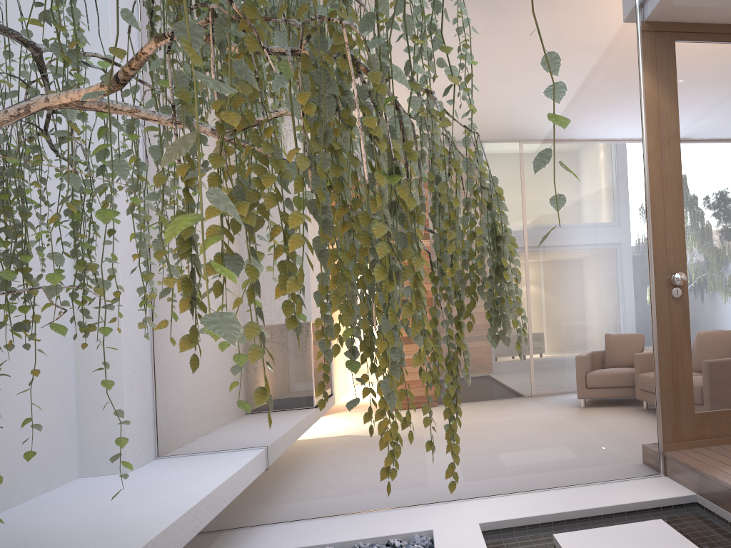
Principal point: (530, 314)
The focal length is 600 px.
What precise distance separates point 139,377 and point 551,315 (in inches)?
78.7

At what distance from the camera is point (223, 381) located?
296 centimetres

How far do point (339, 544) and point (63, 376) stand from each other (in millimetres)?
1356

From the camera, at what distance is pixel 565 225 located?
3.32 meters

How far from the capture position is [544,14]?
333 cm

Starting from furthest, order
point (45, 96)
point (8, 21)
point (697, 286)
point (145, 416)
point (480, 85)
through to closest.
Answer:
point (697, 286), point (480, 85), point (145, 416), point (8, 21), point (45, 96)

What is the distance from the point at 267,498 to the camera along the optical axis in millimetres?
2989

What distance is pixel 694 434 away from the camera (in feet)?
11.3

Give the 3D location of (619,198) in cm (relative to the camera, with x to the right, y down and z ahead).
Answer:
(47, -66, 339)

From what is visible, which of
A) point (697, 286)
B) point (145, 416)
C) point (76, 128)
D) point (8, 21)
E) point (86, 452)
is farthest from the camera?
point (697, 286)

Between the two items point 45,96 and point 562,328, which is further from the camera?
point 562,328

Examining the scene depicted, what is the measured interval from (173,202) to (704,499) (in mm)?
2563

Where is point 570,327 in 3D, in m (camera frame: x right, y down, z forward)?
(0.20, 0.07, 3.32)

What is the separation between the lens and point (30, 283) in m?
1.43

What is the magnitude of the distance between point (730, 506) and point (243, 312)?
2522mm

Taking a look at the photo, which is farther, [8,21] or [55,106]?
[8,21]

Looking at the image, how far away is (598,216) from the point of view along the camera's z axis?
3364mm

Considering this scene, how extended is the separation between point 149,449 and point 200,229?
3.52 ft

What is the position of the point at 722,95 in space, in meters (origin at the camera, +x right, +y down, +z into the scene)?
(1.09, -1.29, 3.54)

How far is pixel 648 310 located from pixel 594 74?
1372 millimetres

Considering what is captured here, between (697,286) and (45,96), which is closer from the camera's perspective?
(45,96)

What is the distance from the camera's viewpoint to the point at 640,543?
242 cm

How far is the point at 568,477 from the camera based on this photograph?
3.30m
